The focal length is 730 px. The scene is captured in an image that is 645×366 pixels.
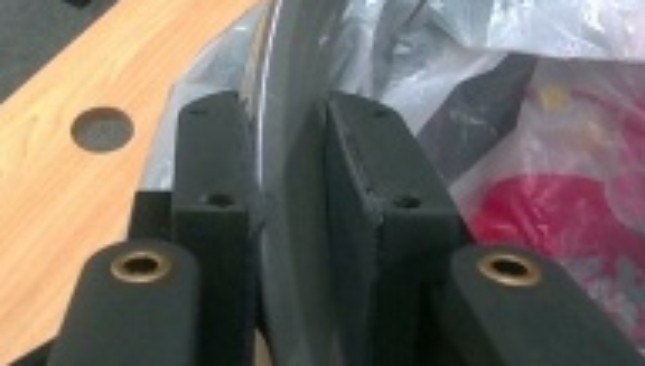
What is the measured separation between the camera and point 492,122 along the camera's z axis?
0.31m

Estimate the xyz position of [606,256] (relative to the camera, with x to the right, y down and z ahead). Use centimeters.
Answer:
(10.8, 2.8, 30.4)

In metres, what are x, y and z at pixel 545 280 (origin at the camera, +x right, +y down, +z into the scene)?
(0.021, 0.009, 0.074)

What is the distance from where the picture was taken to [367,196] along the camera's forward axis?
0.269 ft

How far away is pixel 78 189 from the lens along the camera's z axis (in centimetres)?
51.8

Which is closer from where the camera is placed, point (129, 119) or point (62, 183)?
point (62, 183)

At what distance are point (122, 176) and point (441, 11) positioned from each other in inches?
12.83

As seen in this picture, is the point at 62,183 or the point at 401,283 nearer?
the point at 401,283

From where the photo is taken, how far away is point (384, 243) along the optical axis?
79 millimetres

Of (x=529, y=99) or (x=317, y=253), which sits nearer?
(x=317, y=253)

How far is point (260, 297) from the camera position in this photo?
90 mm

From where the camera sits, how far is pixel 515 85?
0.30m

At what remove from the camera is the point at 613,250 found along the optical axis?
11.94 inches

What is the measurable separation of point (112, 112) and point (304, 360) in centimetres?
51.6

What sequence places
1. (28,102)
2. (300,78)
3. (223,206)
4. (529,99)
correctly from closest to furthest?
(223,206) → (300,78) → (529,99) → (28,102)

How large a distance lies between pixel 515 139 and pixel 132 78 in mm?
379

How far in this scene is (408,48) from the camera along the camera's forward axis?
0.28 metres

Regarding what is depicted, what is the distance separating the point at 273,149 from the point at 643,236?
0.24 metres

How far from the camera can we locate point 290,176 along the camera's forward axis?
0.10 m

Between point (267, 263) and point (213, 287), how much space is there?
0.51 inches

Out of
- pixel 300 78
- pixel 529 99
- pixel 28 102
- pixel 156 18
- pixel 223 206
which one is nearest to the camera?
pixel 223 206

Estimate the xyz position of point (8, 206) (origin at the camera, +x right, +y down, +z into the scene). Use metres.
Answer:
(-0.224, 0.018, 0.498)

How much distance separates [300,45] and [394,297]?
4.4 cm
